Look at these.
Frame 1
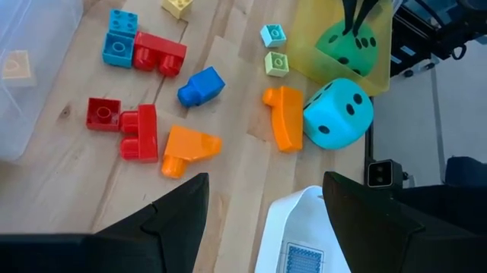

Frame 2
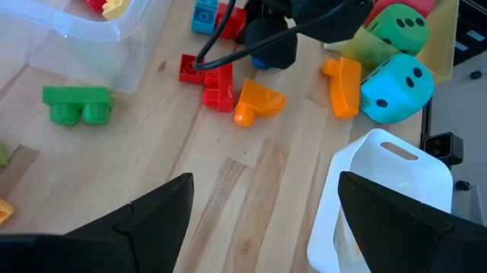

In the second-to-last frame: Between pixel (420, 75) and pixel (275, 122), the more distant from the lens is pixel (420, 75).
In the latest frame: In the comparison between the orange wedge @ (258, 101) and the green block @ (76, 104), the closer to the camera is the green block.
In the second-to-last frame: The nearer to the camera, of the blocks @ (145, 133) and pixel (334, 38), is the blocks @ (145, 133).
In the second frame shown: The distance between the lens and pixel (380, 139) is 32.6 cm.
